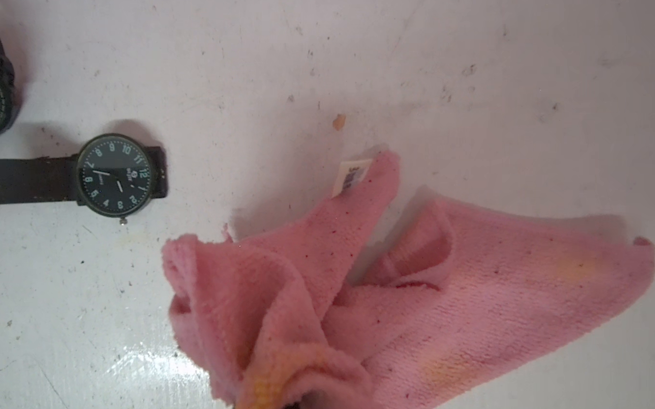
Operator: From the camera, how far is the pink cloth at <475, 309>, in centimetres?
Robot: 16.5 centimetres.
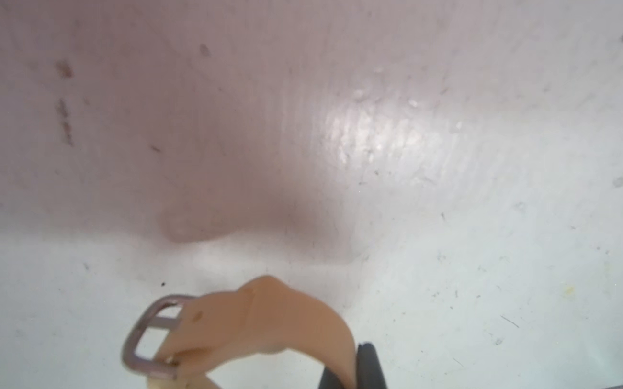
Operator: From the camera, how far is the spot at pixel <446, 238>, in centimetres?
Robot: 10.9 centimetres.
